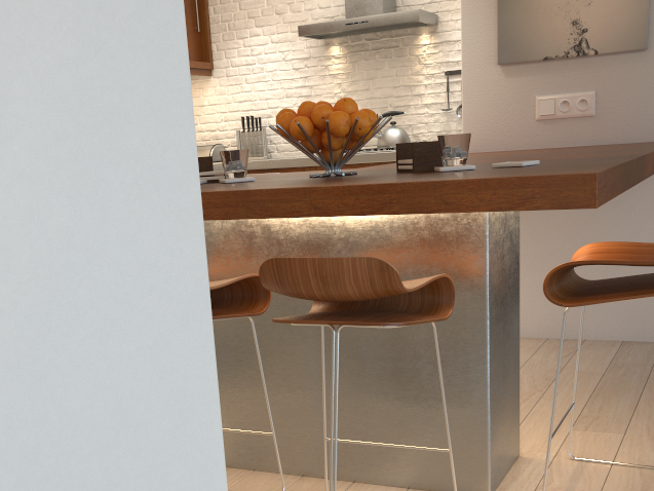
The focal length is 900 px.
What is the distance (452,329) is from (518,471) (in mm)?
559

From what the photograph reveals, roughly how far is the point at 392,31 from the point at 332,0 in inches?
23.1

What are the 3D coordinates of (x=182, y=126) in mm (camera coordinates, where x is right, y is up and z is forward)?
(-131, 105, 830)

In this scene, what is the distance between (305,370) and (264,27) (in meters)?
5.72

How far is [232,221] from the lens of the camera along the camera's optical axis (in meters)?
2.75

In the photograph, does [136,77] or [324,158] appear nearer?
[136,77]

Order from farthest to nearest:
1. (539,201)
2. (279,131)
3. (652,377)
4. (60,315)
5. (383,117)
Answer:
(383,117) > (652,377) > (279,131) > (539,201) > (60,315)

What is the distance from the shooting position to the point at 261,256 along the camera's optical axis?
2729mm

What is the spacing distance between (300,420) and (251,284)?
1.61ft

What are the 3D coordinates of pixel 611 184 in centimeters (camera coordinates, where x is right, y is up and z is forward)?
(64, 13, 211)

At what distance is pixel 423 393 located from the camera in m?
2.56

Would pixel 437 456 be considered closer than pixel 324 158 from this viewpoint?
Yes

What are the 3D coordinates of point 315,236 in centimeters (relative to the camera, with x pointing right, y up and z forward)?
(-3, 2, 265)

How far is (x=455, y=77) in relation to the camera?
7.35m

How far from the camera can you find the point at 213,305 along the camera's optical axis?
102 inches

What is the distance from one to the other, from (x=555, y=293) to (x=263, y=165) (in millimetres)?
5208

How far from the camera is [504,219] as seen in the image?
260 cm

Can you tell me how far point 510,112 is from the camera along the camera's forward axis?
4.47 meters

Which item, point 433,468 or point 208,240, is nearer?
point 433,468

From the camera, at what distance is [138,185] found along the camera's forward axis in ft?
2.51

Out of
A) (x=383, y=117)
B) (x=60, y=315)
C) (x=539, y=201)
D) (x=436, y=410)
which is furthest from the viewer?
(x=383, y=117)

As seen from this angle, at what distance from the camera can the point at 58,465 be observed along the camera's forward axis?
0.66 metres

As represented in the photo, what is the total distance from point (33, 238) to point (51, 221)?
0.9 inches
